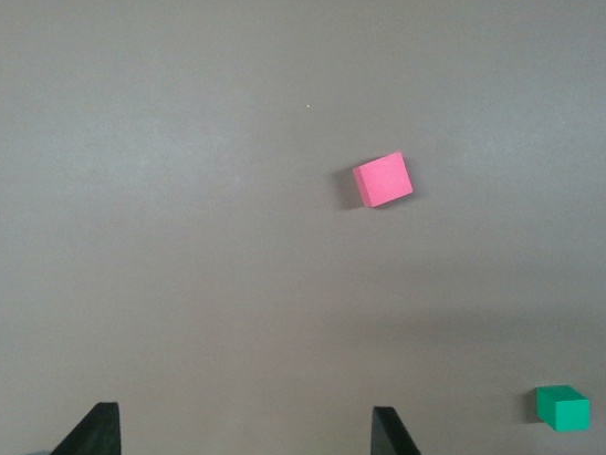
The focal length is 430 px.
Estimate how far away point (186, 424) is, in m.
0.720
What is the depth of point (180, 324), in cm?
69.2
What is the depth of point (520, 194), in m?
0.641
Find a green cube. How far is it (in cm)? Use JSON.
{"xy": [563, 407], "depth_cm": 64.1}
